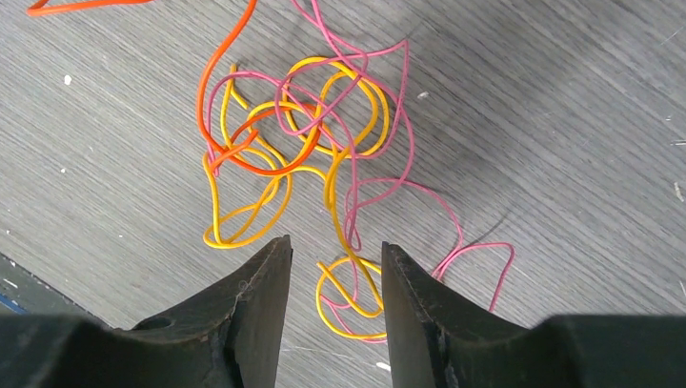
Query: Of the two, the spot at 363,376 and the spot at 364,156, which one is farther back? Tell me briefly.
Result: The spot at 363,376 is further away.
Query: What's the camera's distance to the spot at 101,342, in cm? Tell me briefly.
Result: I'd estimate 3.8 cm.
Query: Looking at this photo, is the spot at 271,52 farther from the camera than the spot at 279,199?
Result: No
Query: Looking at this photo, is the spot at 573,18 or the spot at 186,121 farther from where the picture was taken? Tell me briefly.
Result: The spot at 186,121, I'd say.
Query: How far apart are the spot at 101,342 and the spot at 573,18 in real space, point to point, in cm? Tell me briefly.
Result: My estimate is 14.8 cm.
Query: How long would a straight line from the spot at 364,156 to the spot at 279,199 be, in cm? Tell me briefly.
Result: 5.2 cm or so.
